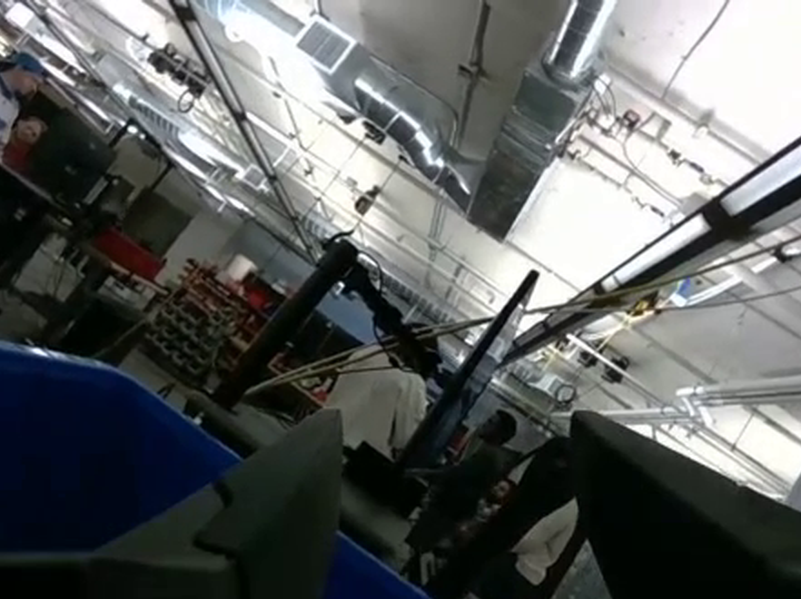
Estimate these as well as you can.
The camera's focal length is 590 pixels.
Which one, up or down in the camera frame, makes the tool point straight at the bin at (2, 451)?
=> down
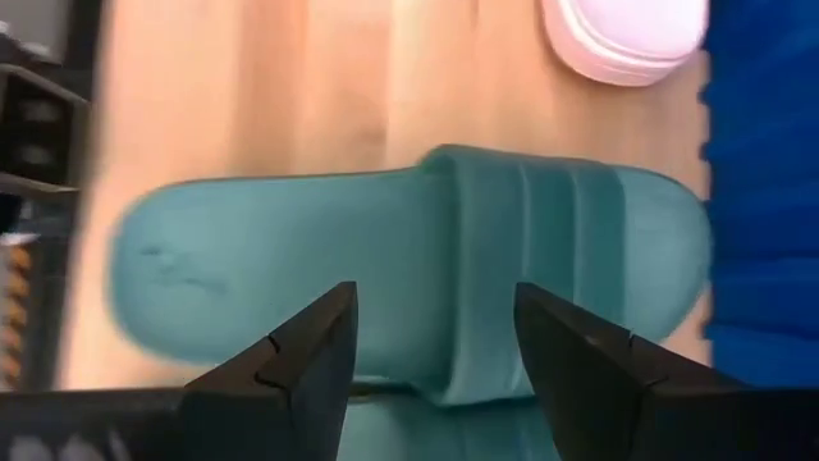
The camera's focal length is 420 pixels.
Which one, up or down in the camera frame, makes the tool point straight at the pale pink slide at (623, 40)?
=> up
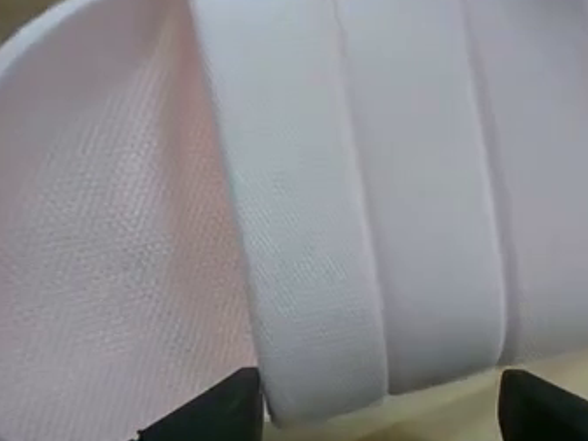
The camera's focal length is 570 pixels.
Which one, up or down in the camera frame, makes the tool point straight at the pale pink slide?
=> up
